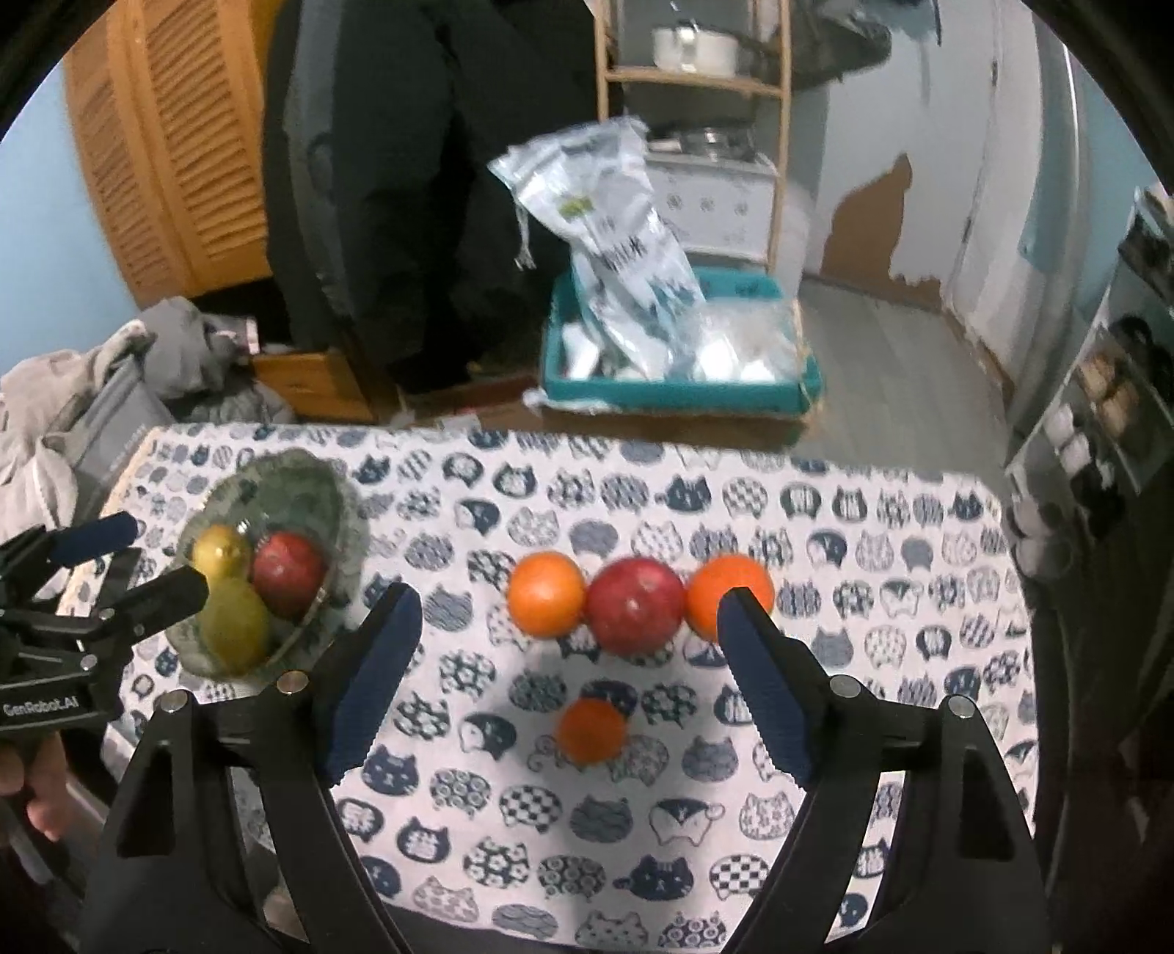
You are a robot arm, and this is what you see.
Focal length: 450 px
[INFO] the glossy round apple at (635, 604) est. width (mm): 68
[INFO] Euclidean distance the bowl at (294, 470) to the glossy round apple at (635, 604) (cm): 38.6
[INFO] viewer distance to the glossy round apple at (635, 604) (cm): 27.8
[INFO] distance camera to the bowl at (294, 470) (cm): 43.3
